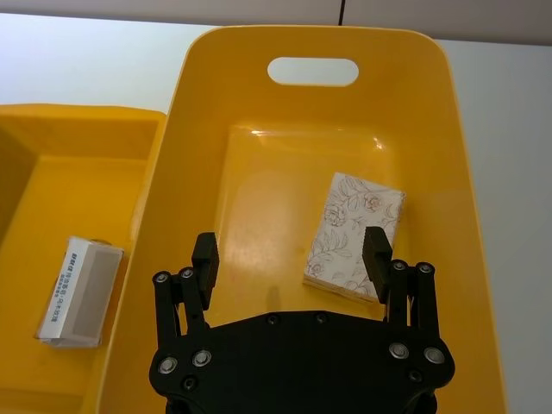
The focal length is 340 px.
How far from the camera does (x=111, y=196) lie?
1.107ft

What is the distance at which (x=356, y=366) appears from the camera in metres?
0.10

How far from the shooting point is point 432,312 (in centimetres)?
13.6

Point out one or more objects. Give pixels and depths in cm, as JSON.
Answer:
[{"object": "small beige-white cardboard box", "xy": [354, 228], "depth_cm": 28.9}, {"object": "deep yellow tub", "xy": [182, 155], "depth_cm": 26.5}]

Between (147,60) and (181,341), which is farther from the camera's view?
(147,60)

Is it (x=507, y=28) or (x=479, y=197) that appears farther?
(x=507, y=28)

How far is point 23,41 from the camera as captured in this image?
1.417 feet

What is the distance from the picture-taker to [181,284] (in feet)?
0.50

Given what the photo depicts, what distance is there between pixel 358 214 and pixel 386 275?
144mm

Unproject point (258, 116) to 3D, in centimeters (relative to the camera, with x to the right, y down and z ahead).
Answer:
(-2.0, -9.3, 35.1)

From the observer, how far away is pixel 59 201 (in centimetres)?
33.6

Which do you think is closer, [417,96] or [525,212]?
[417,96]

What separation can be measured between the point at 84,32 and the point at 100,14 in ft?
0.12

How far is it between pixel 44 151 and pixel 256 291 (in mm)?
264

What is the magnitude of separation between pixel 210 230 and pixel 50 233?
156 mm

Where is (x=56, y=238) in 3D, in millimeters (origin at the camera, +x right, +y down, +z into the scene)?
(-211, 31, 321)

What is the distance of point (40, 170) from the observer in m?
0.35

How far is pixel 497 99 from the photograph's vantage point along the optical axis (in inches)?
14.72
